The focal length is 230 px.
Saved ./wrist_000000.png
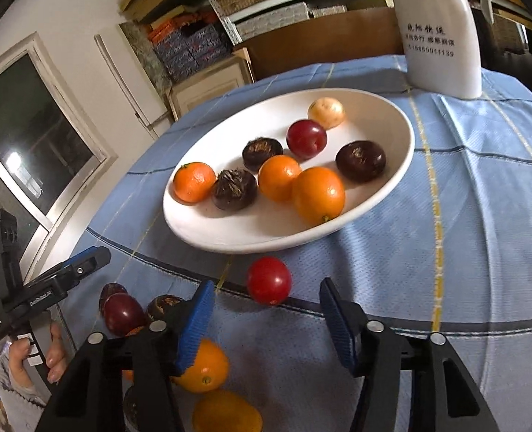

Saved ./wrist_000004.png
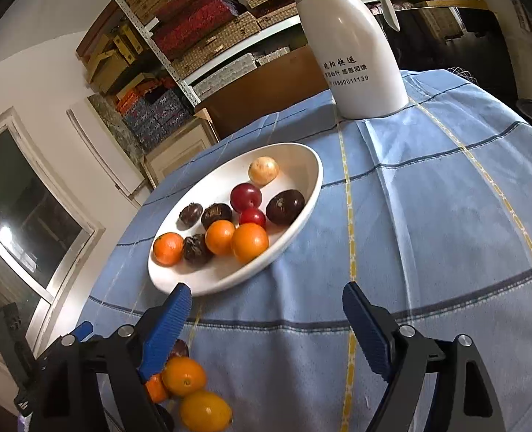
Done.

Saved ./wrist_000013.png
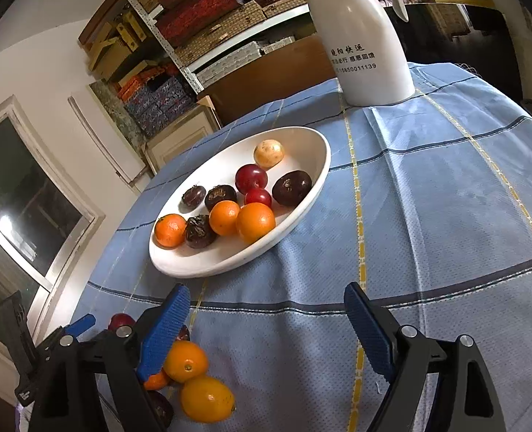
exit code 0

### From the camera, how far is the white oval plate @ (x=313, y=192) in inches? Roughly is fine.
The distance from the camera to the white oval plate @ (x=313, y=192) is 7 in.

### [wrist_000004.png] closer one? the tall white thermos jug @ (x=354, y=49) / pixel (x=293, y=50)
Between the tall white thermos jug @ (x=354, y=49) and pixel (x=293, y=50), the one that comes first in depth is the tall white thermos jug @ (x=354, y=49).

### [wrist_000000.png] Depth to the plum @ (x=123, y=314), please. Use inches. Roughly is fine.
The estimated depth of the plum @ (x=123, y=314) from the camera is 6 in.

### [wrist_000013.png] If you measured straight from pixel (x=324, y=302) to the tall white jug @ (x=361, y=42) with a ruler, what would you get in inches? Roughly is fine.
The straight-line distance between pixel (x=324, y=302) and the tall white jug @ (x=361, y=42) is 14 in.

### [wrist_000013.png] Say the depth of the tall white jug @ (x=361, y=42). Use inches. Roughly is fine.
The tall white jug @ (x=361, y=42) appears at a camera distance of 10 in.

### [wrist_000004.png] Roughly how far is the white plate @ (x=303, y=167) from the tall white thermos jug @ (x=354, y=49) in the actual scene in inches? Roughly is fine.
The segment joining the white plate @ (x=303, y=167) and the tall white thermos jug @ (x=354, y=49) has a length of 8 in.

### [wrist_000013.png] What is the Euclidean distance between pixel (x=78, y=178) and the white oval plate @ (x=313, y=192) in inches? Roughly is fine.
As the crow flies, pixel (x=78, y=178) to the white oval plate @ (x=313, y=192) is 59 in.

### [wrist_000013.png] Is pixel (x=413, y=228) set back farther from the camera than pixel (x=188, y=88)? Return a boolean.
false

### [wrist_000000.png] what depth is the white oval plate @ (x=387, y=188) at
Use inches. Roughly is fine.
By my estimate, the white oval plate @ (x=387, y=188) is 5 in from the camera.

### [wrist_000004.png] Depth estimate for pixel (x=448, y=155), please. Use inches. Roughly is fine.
Pixel (x=448, y=155) is at a depth of 7 in.

